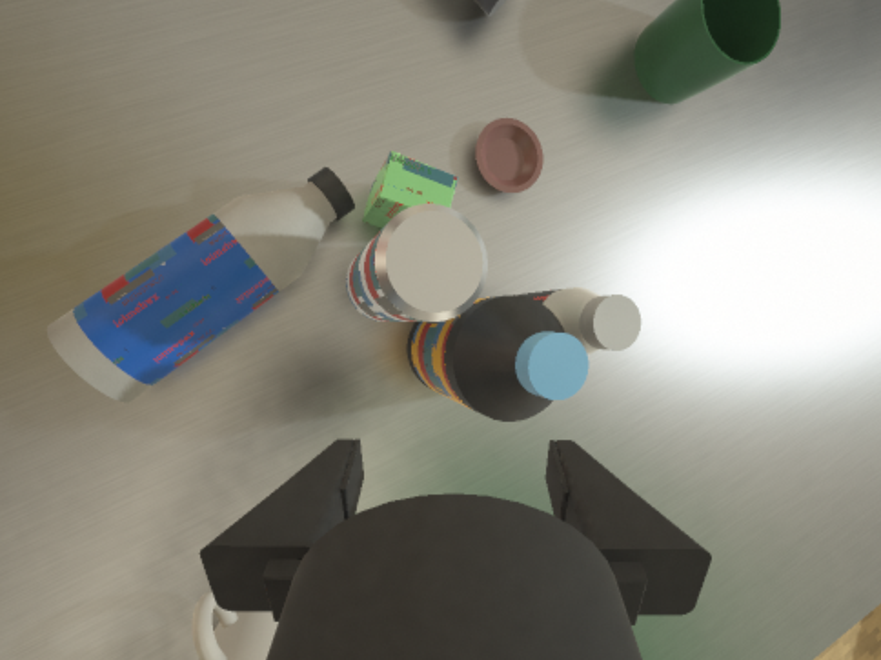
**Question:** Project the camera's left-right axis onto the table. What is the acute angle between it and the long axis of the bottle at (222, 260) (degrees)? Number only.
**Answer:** 38

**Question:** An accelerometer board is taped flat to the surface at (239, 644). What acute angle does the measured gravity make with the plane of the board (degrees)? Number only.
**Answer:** 3

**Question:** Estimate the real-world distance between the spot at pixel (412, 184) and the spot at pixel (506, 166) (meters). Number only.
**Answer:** 0.118

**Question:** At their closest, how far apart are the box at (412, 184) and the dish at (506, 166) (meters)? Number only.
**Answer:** 0.043

